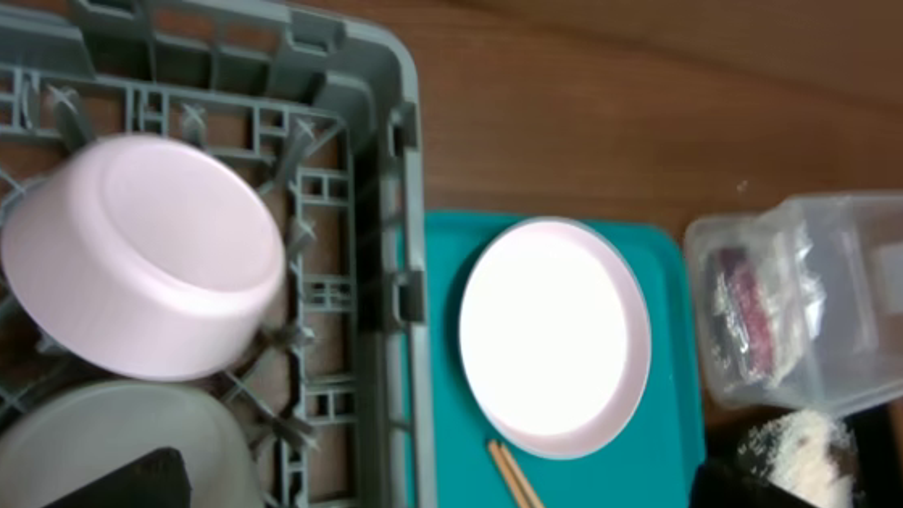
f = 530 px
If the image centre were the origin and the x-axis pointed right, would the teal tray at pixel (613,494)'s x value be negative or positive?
Positive.

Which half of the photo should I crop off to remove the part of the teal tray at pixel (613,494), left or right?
Right.

